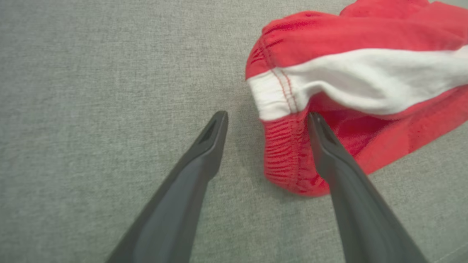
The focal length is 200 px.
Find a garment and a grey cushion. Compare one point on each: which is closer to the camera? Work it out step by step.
Garment: pixel (343, 56), depth: about 8.9 cm
Grey cushion: pixel (126, 37), depth: about 14.4 cm
Compare the depths: 8.9 < 14.4
Answer: garment
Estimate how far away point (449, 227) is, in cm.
14.1
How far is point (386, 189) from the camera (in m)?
0.137
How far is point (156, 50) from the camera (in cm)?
14.4
